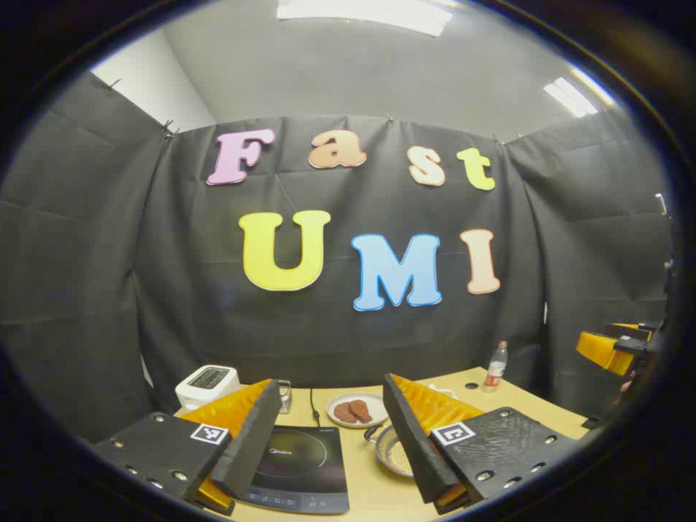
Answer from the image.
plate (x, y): <355, 410>
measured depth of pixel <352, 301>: 84.5 centimeters
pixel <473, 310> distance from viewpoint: 90.3 centimeters
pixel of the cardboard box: Not in the image
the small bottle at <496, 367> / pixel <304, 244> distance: 88.3 centimeters
